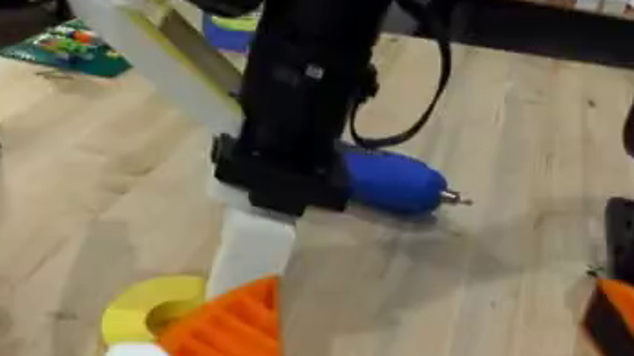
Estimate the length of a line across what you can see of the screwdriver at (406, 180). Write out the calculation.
True size ≈ 4.6 cm
Edges: (403, 215), (409, 157)
Size in the image = √((409 − 403)² + (215 − 157)²) = 58 px
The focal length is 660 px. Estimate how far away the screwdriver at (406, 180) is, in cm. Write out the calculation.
Depth = focal length × true size / size in the image = 660 × 4.6 / 58 = 52.3 cm
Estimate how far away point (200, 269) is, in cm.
47.4
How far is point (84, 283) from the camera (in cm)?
45.6
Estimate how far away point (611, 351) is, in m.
0.206
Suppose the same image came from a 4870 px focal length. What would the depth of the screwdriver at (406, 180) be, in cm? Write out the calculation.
Depth = focal length × true size / size in the image = 4870 × 4.6 / 58 = 386.2 cm
